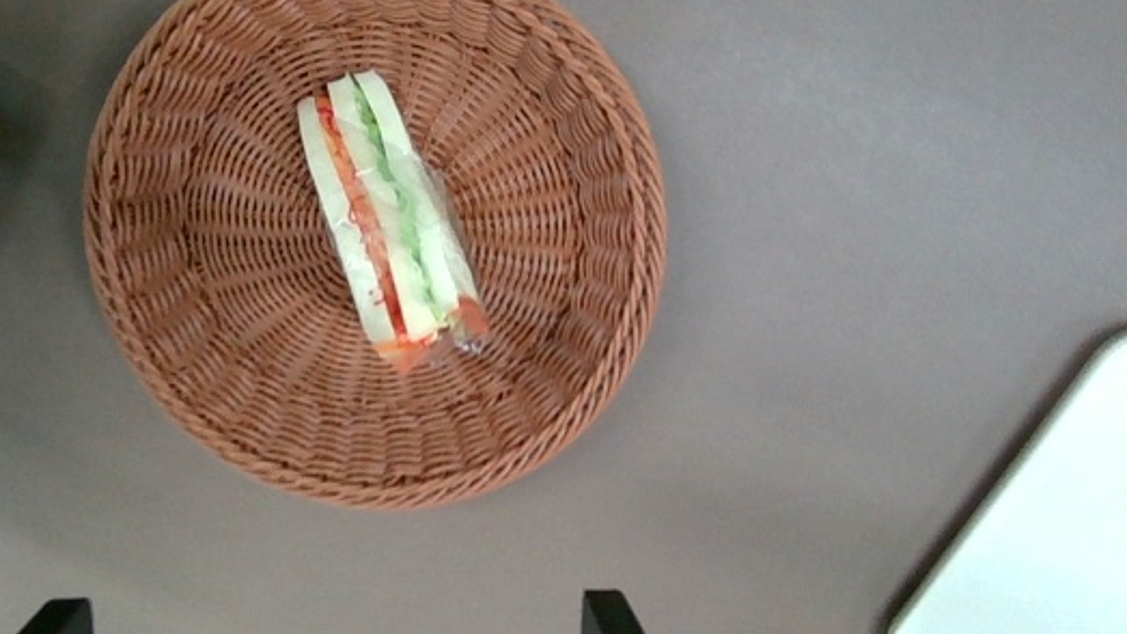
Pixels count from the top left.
**Question:** What's the distance to the round reddish-brown wicker basket at x=223, y=290 from the camera position in inches? A rough figure will do.
**Answer:** The camera is 19 inches from the round reddish-brown wicker basket at x=223, y=290.

**Question:** open gripper how much for the triangular white-bread sandwich at x=404, y=262 in inches? A rough figure will do.
**Answer:** The triangular white-bread sandwich at x=404, y=262: about 2 inches.

**Question:** What distance separates the triangular white-bread sandwich at x=404, y=262 from the camera in inches? A rough figure will do.
**Answer:** Depth: 14 inches.

